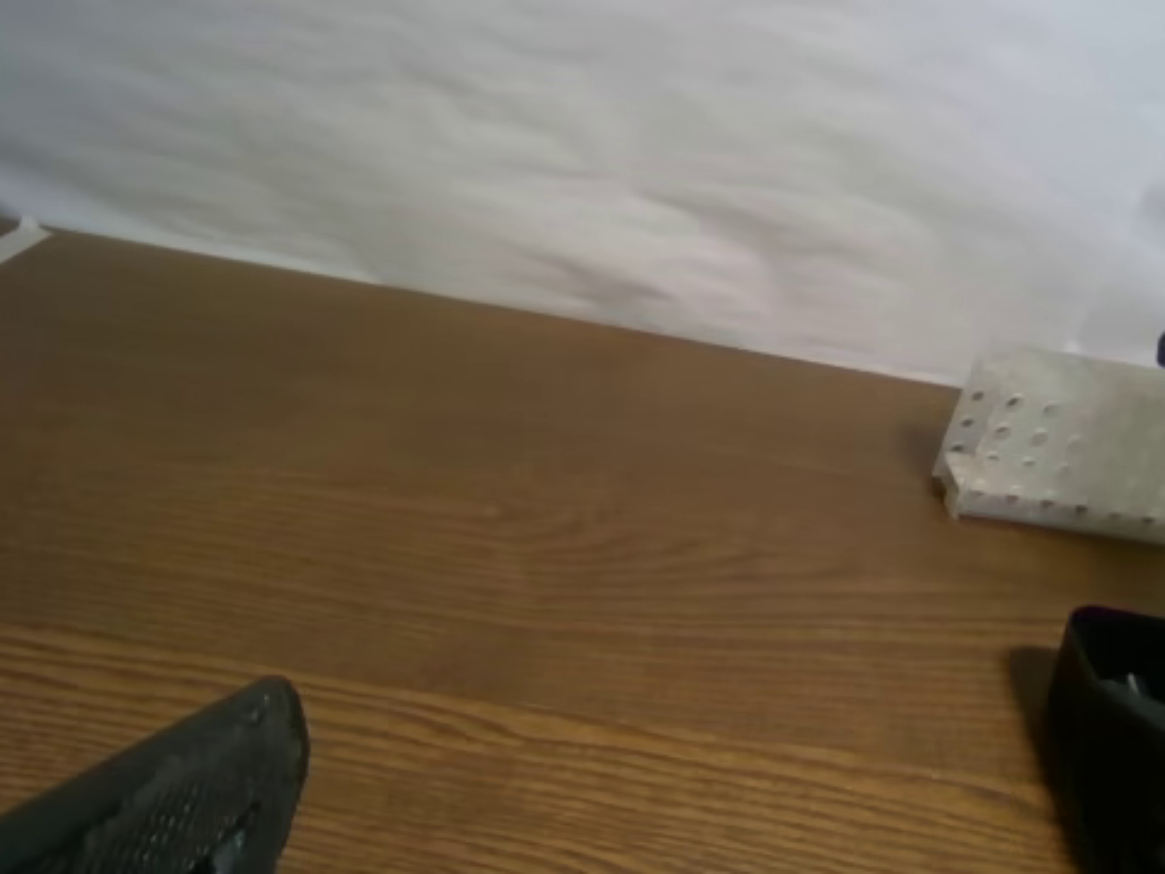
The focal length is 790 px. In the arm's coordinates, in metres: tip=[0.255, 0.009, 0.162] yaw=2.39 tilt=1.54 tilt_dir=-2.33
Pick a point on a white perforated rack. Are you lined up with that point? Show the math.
White perforated rack: at (1083, 450)
Spot straight below the gripper: below the image
Error right in the image ≈ 0.235 m
Error up in the image ≈ 0.349 m
Image right, in the arm's axes = (cos(yaw), sin(yaw)) = (cos(2.39), sin(2.39)) = (-0.731, 0.683)
Image up, in the arm's axes = (-sin(yaw), cos(yaw)) = (-0.683, -0.731)
Move = error right × image right + error up × image up = 0.235 × (-0.731, 0.683) + 0.349 × (-0.683, -0.731) = (-0.410, -0.095) m
Goal = tip + move = (0.255, 0.009) + (-0.410, -0.095) = (-0.155, -0.086) m
Distance to move = √((-0.410)² + (-0.095)²) = 0.421 m
Lined up (within 0.02 m)? 0.421 ≥ 0.02, so no
